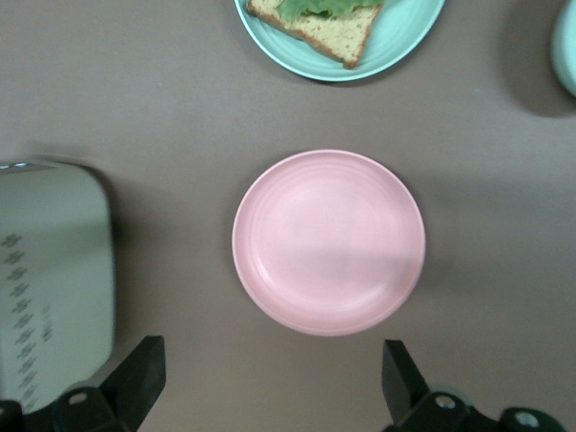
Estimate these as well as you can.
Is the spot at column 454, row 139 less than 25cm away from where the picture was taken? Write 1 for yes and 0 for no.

0

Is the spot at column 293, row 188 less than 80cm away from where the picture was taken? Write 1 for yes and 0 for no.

1

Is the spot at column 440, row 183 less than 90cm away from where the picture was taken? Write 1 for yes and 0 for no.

1

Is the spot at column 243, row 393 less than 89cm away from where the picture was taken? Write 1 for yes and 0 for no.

1

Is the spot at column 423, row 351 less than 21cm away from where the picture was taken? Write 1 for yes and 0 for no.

0

